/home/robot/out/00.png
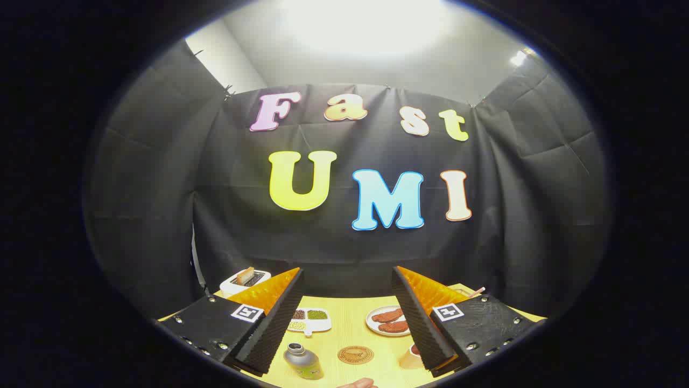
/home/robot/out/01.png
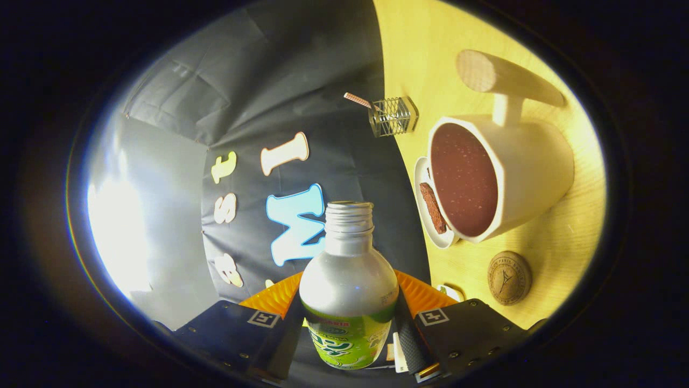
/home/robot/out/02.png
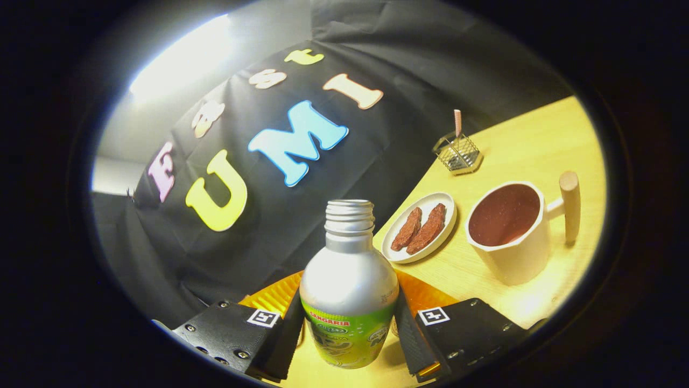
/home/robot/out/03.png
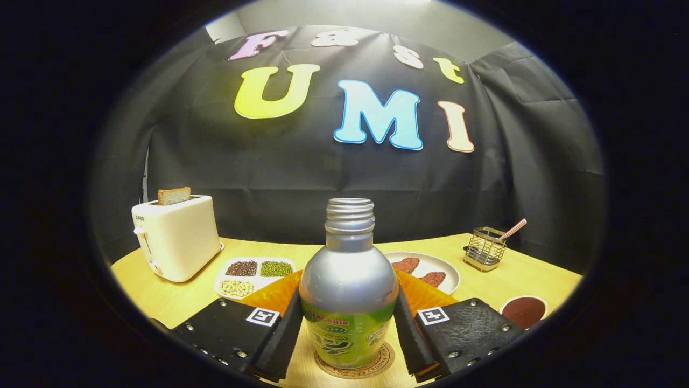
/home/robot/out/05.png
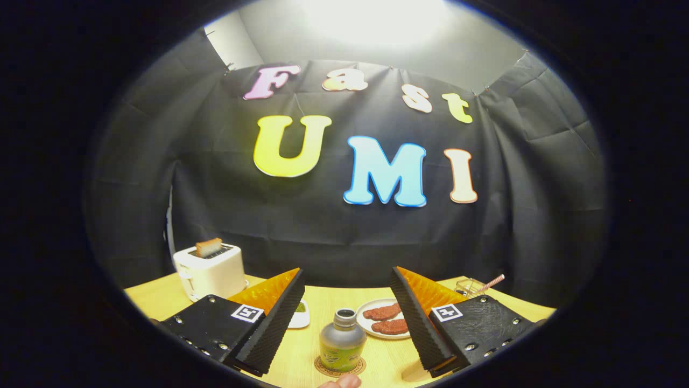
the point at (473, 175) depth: 0.694 metres.
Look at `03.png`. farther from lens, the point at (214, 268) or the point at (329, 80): The point at (329, 80).
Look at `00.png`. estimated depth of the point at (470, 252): 0.728 metres.
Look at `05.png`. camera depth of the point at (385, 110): 0.687 metres.
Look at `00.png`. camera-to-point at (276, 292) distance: 0.101 metres.
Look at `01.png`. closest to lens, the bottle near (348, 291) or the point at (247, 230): The bottle near (348, 291).
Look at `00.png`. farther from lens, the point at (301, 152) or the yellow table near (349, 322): The point at (301, 152).
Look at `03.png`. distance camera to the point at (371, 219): 0.104 metres.
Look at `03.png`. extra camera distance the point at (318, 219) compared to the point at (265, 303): 0.439 metres.
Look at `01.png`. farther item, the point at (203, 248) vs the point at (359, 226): The point at (203, 248).
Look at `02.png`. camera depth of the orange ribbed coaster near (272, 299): 0.088 metres.
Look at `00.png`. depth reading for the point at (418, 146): 0.811 metres.
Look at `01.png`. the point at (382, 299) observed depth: 0.087 metres.
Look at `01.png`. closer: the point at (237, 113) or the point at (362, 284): The point at (362, 284).
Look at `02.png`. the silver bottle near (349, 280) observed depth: 0.088 metres.
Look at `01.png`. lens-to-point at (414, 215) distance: 0.562 metres.
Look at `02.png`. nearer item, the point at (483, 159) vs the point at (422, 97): The point at (483, 159).
